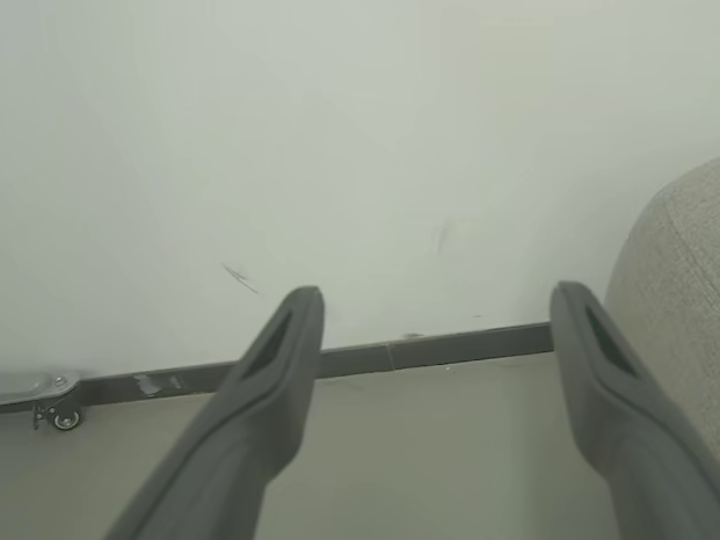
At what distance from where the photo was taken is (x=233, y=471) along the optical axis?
76 millimetres

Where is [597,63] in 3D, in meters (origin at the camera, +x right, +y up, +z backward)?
(0.227, 0.196, -0.549)

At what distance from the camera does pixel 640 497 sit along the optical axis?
0.069 metres

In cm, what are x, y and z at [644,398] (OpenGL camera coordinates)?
(4.2, -1.9, -8.0)

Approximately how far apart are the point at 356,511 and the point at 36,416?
0.542 m

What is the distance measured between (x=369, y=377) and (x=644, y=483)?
734 mm

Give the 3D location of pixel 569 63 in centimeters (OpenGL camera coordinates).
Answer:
(20.1, 19.7, -55.4)

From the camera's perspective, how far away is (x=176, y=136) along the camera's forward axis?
66.6 cm

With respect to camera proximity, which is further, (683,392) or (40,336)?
(40,336)

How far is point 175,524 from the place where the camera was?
68 millimetres

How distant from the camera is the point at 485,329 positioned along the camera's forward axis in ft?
2.409

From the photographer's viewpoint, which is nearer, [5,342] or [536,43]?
[536,43]

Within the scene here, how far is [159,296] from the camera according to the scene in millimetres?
785

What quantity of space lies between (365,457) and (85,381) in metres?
0.465

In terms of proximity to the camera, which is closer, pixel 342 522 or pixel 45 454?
pixel 342 522

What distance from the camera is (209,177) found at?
2.248 ft

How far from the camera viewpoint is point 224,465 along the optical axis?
0.076m

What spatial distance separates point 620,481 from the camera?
7.5 cm

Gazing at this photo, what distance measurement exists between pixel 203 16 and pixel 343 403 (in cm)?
47.0

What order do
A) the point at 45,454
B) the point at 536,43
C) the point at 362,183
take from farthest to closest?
the point at 45,454
the point at 362,183
the point at 536,43

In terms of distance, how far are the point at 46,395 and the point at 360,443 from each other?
1.521ft

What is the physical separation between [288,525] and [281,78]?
47.3 cm

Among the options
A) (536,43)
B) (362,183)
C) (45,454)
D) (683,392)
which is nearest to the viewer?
(683,392)
